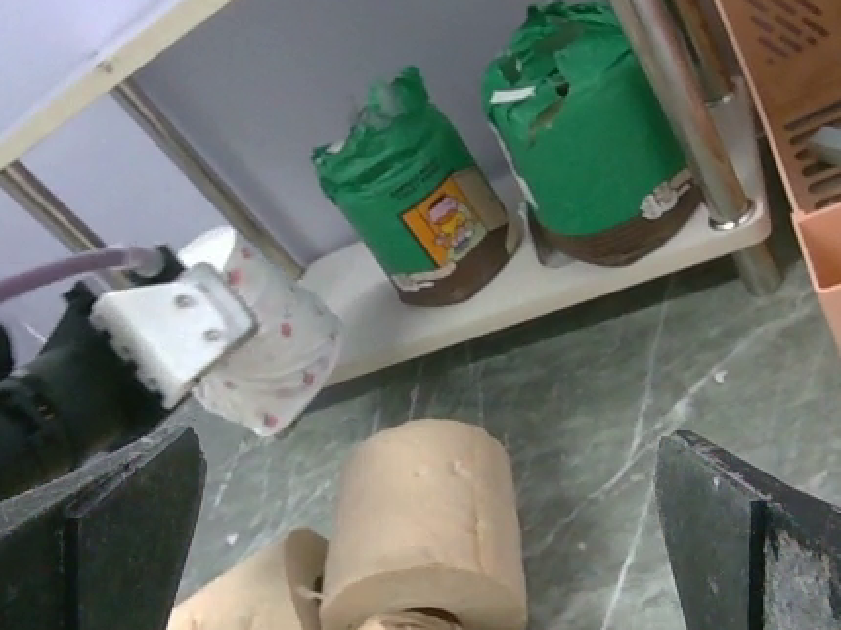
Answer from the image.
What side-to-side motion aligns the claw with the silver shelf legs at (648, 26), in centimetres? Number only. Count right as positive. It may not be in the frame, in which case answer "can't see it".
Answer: 10.4
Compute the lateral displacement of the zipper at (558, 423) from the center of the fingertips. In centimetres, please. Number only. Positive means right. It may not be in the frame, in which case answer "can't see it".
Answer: can't see it
